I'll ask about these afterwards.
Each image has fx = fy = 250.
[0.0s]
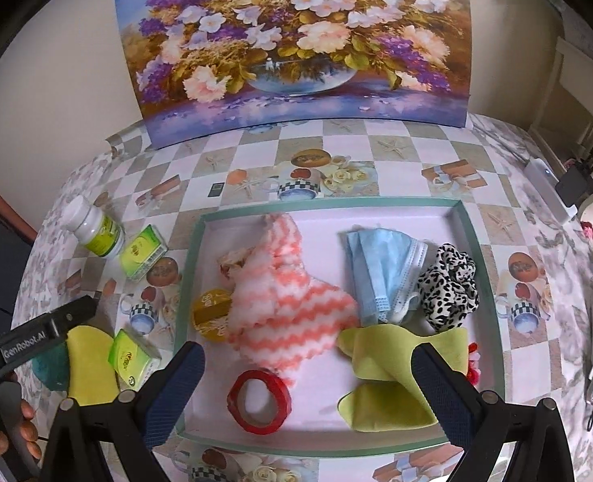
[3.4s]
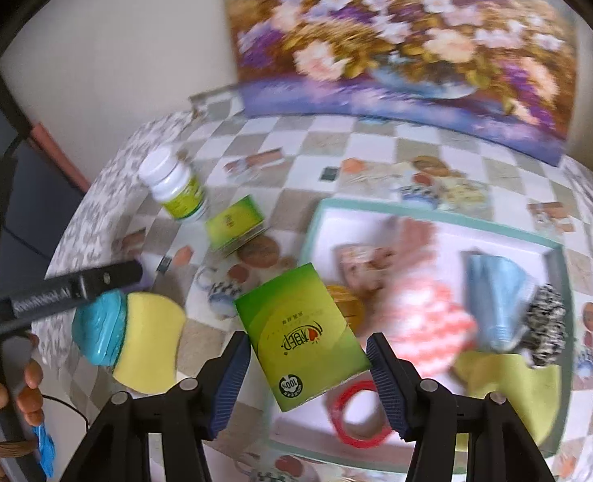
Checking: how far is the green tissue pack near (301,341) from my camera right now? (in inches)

4.2 inches

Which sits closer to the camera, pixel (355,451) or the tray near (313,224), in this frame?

pixel (355,451)

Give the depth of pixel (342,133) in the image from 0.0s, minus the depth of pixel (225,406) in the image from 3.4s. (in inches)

11.0 inches

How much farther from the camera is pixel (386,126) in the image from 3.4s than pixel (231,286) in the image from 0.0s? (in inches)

4.6 inches

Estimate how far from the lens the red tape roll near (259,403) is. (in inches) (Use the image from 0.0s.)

7.3 inches

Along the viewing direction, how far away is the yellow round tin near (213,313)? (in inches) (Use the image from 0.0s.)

8.5 inches

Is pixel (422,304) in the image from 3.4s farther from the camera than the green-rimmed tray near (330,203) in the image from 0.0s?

no

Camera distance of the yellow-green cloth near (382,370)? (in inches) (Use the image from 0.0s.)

5.6 inches

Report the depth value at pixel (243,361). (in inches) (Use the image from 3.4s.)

3.9 inches

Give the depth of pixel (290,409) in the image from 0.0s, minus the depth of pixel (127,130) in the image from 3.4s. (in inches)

-20.4 inches

